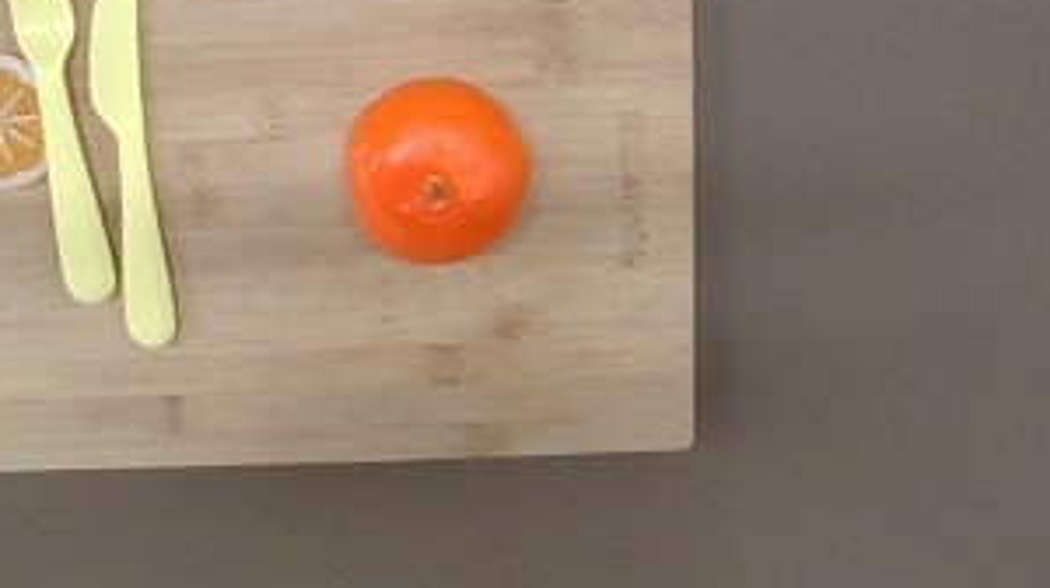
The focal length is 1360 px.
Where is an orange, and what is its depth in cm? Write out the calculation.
Position in the image: (439, 155)
Edges: (348, 171), (530, 171)
Size in pixels = 530 − 348 = 182 px
True size ≈ 7.1 cm
Depth = focal length × true size ÷ size in pixels = 1360 × 7.1 ÷ 182 = 53.1 cm
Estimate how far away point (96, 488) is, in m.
0.63
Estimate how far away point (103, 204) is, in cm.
58.0
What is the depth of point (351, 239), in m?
0.58
